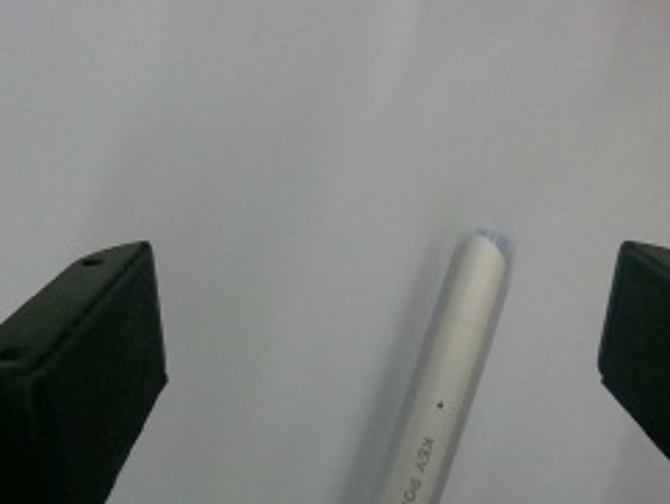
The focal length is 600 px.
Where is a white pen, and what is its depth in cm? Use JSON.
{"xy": [452, 358], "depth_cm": 17.2}
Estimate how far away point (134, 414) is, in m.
0.093
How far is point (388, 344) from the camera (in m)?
0.184
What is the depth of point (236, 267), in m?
0.193
